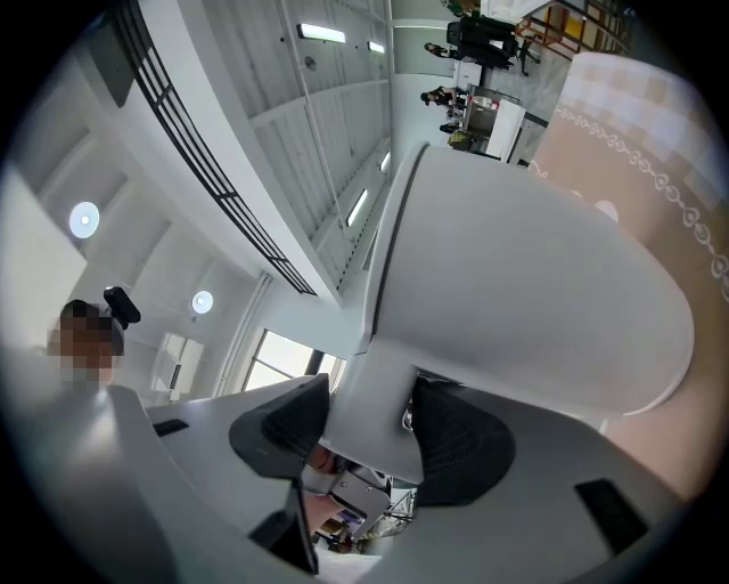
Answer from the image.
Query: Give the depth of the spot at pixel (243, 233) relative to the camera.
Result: ~2.47 m.
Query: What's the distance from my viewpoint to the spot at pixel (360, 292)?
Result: ~4.42 m.
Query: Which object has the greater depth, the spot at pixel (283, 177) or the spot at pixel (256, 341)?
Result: The spot at pixel (256, 341).
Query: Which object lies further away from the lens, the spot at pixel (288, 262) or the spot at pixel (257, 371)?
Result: The spot at pixel (257, 371).
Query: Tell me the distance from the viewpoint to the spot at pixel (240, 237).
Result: ~2.71 m.
